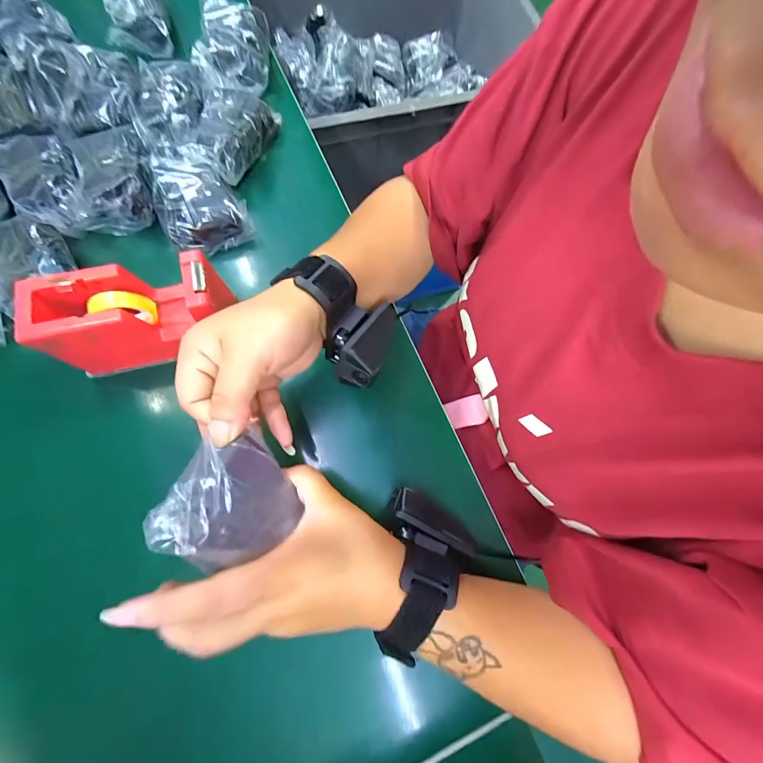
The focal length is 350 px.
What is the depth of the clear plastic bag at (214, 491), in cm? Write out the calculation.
Opposite edges: (148, 549), (282, 469)
Actual size ≈ 8.7 cm
Size in pixels = √((282 - 148)² + (549 - 469)²) = 156 px
Depth = focal length · actual size / size in pixels = 350 · 8.7 / 156 = 19.5 cm
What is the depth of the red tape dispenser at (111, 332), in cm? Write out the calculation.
Opposite edges: (13, 336), (236, 298)
Actual size ≈ 17.0 cm
Size in pixels = √((236 - 13)² + (336 - 298)²) = 226 px
Depth = focal length · actual size / size in pixels = 350 · 17.0 / 226 = 26.3 cm
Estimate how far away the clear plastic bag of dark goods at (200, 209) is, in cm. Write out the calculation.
Opposite edges: (204, 158), (204, 253)
Actual size ≈ 9.2 cm
Size in pixels = 253 - 158 = 95 px
Depth = focal length · actual size / size in pixels = 350 · 9.2 / 95 = 33.9 cm
